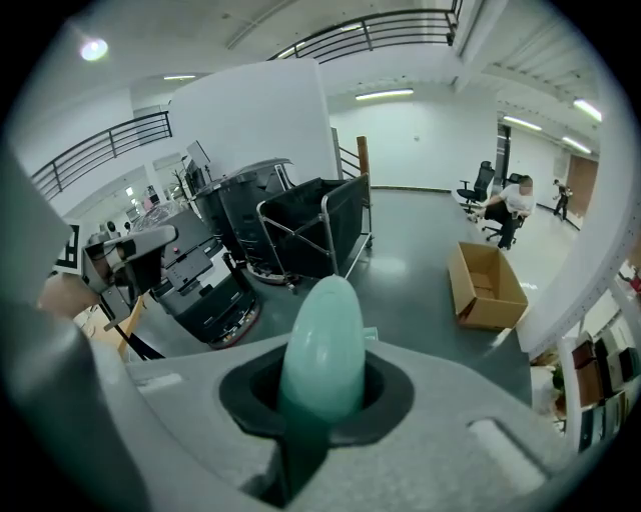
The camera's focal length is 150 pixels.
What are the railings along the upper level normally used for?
Keeping people from falling
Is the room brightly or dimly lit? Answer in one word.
Brightly
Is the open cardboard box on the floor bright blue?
No, the open cardboard box is brown.
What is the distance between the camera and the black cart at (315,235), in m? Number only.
0.84
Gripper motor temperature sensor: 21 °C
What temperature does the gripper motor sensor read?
21 °C
